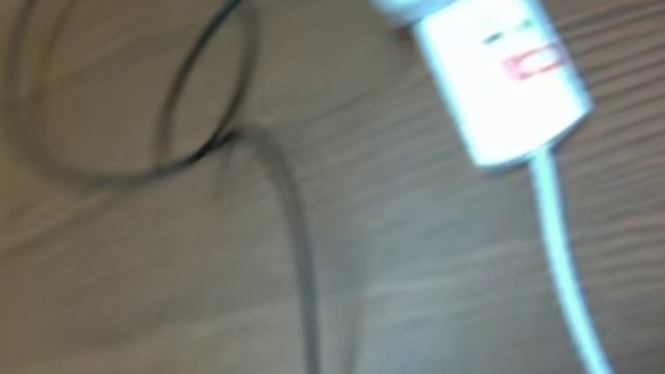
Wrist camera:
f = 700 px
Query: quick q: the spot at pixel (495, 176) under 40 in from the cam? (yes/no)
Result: Yes
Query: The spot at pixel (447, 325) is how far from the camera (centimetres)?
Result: 42.9 cm
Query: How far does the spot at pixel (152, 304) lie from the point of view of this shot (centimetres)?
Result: 46.7 cm
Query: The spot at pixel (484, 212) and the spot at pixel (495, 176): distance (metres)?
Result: 0.023 m
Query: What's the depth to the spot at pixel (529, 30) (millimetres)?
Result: 433 mm
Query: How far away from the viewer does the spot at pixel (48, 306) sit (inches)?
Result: 19.0 in
